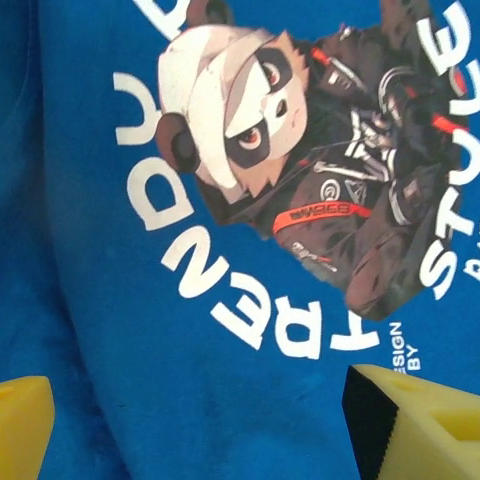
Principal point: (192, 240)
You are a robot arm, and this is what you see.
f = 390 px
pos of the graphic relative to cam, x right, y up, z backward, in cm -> (6.3, 4.8, -19.5)
